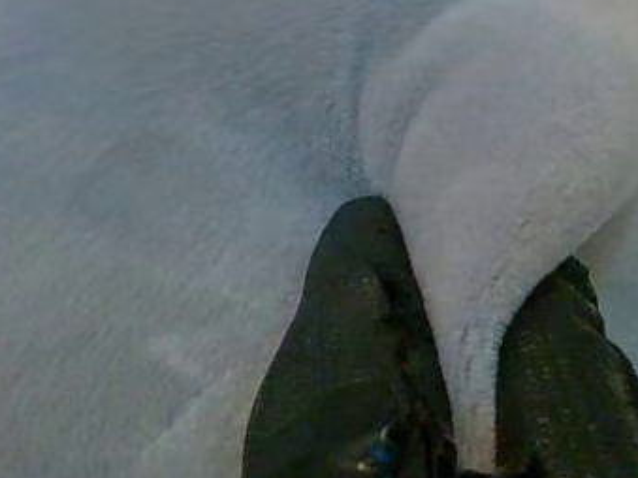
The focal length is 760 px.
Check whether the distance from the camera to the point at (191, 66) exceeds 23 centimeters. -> no
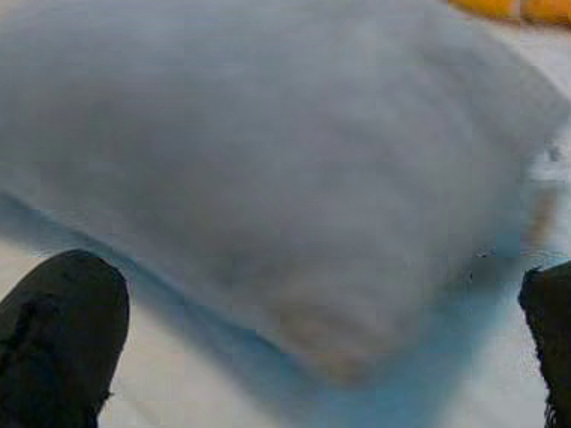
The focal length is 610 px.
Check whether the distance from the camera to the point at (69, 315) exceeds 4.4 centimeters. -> yes
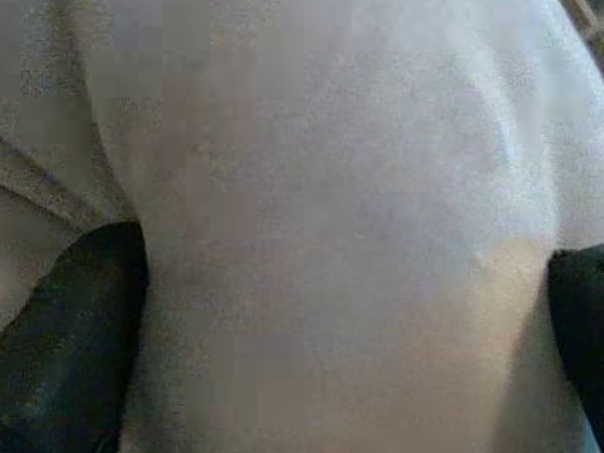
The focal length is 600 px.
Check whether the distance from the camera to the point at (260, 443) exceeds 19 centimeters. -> no
